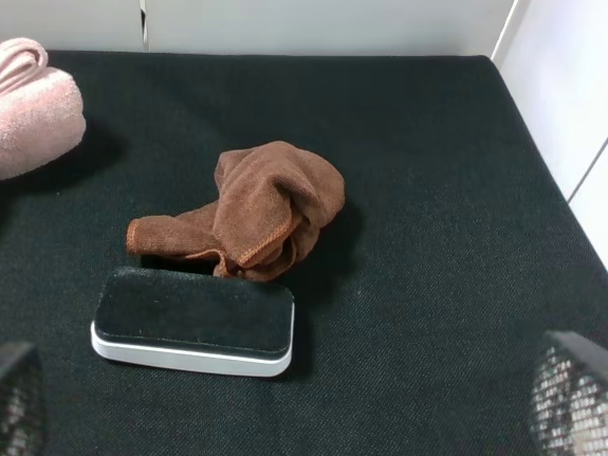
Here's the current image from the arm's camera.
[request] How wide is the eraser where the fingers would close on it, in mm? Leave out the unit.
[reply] 63
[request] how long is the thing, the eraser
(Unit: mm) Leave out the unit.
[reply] 125
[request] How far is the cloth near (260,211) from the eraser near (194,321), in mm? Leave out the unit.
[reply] 82
